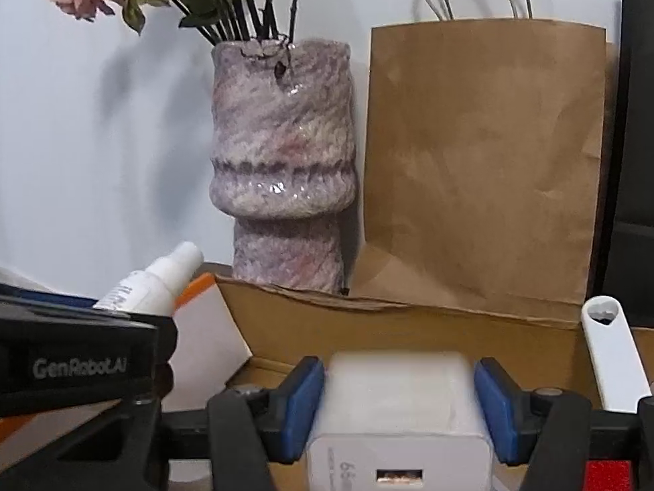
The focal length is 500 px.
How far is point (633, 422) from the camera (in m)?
0.087
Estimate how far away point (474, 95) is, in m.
0.375
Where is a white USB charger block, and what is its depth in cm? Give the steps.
Location: (403, 427)
Edges: (312, 428), (487, 428)
Size in pixels = 487 − 312 = 175 px
True size ≈ 3.8 cm
Distance from the camera = focal length × true size ÷ size in pixels = 500 × 3.8 ÷ 175 = 10.9 cm
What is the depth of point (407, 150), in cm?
41.4
